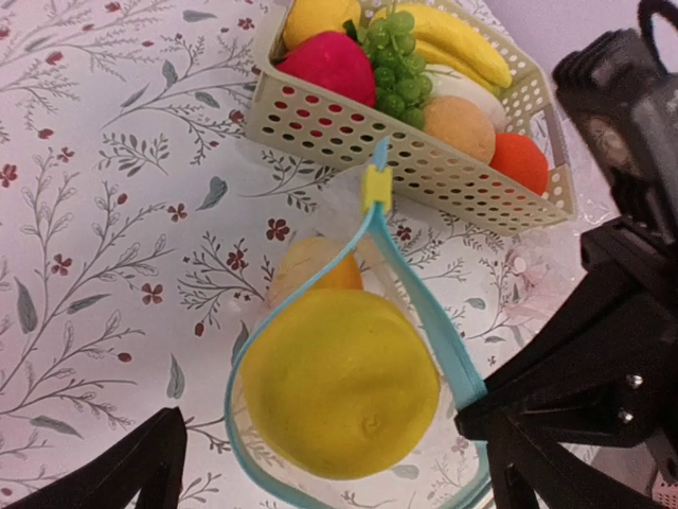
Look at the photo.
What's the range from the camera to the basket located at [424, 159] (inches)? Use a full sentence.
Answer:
From the lens, the basket located at [424, 159] is about 9.3 in away.
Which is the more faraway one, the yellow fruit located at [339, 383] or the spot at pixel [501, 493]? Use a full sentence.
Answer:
As for the yellow fruit located at [339, 383] and the spot at pixel [501, 493], the farther away is the yellow fruit located at [339, 383].
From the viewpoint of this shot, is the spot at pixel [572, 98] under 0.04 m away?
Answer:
No
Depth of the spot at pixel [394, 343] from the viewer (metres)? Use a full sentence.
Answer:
Looking through the camera, the spot at pixel [394, 343] is about 0.114 m away.
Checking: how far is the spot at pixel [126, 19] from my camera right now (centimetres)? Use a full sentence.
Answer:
From the viewpoint of this photo, the spot at pixel [126, 19] is 23.1 cm away.
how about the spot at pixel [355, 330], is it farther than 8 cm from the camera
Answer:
Yes
